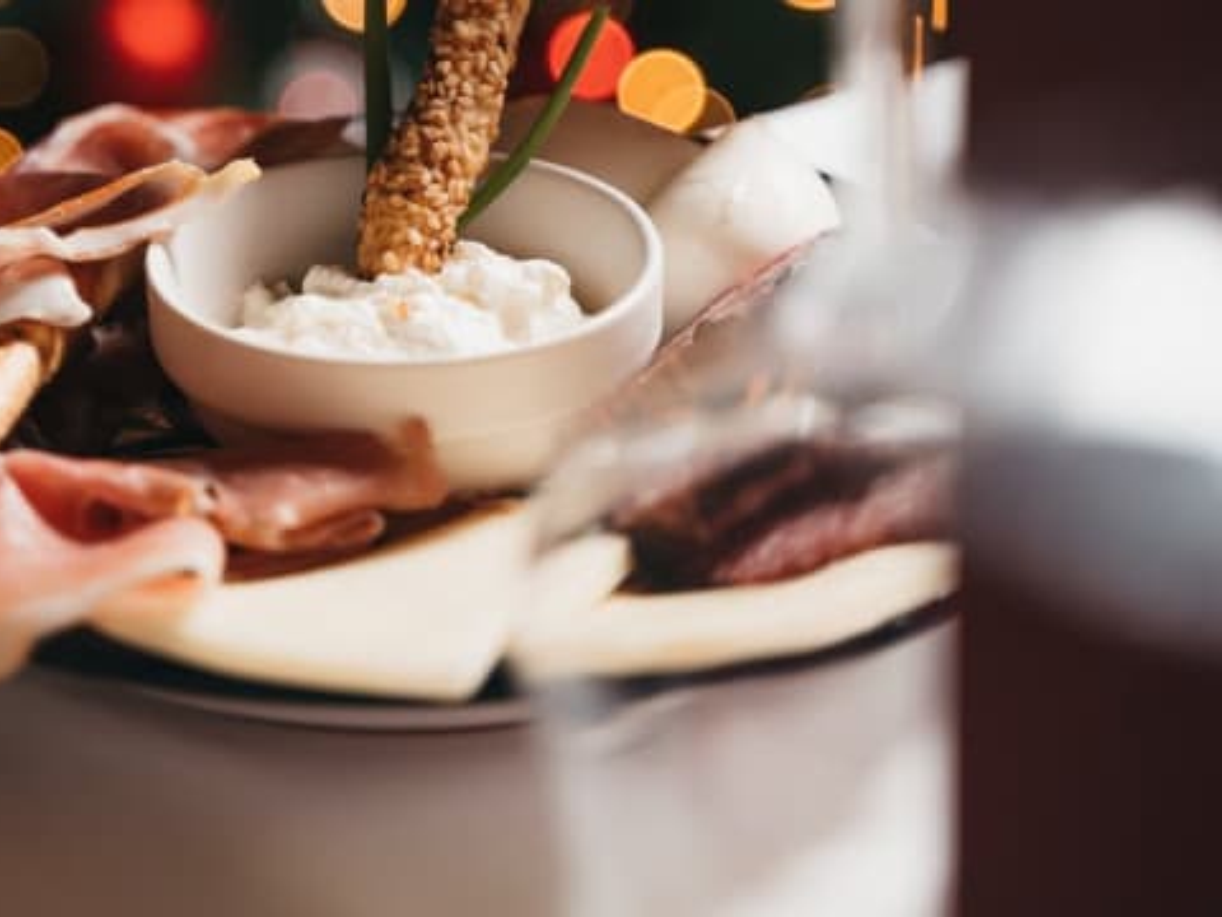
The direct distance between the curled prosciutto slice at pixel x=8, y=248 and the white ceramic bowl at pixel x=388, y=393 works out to 8.5cm.
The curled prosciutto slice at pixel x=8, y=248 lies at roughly 61.1cm from the camera.
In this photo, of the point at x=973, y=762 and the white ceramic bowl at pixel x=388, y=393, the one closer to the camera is the point at x=973, y=762.
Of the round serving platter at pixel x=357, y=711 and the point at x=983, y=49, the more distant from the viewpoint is the round serving platter at pixel x=357, y=711.
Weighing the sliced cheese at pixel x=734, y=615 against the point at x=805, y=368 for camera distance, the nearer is the point at x=805, y=368.
